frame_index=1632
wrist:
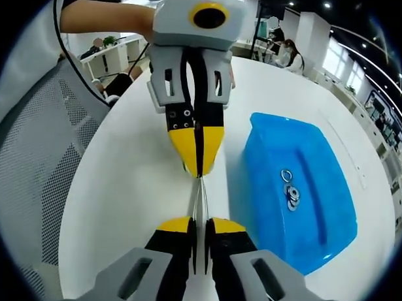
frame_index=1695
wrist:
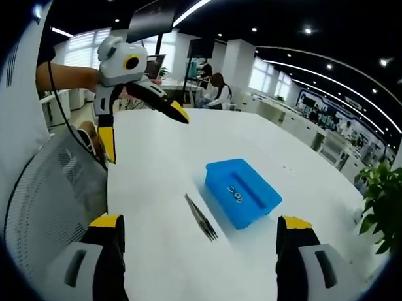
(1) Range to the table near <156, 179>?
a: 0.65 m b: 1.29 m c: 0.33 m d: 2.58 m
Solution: c
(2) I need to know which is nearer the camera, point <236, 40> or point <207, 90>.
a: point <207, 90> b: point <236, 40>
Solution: a
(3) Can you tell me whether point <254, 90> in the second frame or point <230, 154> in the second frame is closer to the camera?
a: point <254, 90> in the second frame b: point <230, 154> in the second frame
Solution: b
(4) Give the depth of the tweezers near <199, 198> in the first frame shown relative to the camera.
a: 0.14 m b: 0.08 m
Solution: a
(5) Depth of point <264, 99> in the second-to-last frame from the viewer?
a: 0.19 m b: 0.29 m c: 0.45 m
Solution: b
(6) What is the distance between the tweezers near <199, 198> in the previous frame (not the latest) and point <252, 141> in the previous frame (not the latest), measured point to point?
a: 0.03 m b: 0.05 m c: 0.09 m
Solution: c
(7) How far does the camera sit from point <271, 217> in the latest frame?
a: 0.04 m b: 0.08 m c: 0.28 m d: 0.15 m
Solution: c
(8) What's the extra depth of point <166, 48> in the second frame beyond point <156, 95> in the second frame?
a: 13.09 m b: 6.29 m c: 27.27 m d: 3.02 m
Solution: d
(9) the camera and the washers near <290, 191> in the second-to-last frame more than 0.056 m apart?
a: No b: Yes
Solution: b
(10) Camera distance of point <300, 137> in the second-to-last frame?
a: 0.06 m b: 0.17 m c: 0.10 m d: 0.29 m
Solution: b
